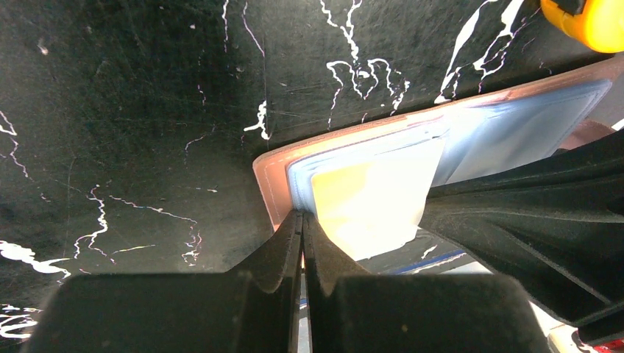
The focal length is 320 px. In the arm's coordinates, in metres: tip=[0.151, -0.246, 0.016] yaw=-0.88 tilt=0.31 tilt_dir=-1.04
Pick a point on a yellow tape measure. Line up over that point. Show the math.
Yellow tape measure: at (594, 27)
Where the gripper would land: (298, 210)
Error right in the image ≈ 0.077 m
Error up in the image ≈ 0.088 m
Image right, in the arm's axes = (cos(yaw), sin(yaw)) = (cos(-0.88), sin(-0.88)) = (0.637, -0.771)
Image up, in the arm's axes = (-sin(yaw), cos(yaw)) = (0.771, 0.637)
Move = error right × image right + error up × image up = 0.077 × (0.637, -0.771) + 0.088 × (0.771, 0.637) = (0.117, -0.003) m
Goal = tip + move = (0.151, -0.246) + (0.117, -0.003) = (0.268, -0.249) m
Length of the move = √(0.117² + (-0.003)²) = 0.117 m
Lined up before moving (within 0.02 m)? 0.117 ≥ 0.02, so no
